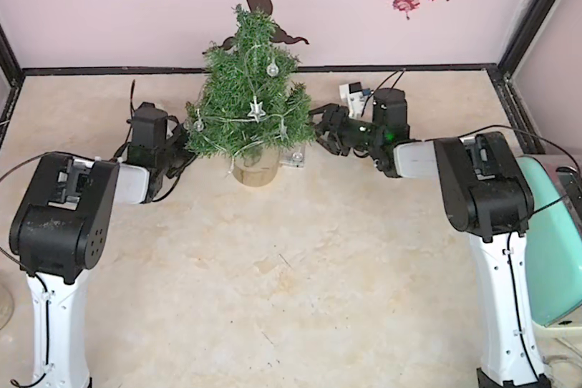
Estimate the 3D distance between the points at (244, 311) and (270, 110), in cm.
34.4
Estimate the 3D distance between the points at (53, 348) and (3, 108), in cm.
76.9
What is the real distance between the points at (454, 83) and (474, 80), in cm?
4.9
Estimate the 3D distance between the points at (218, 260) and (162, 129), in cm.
26.1
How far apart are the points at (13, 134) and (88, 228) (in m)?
0.641
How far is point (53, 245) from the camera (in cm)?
56.9
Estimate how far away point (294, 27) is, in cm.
121.9
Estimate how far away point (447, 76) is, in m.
1.230
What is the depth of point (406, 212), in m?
0.998
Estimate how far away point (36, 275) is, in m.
0.584
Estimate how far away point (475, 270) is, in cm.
68.5
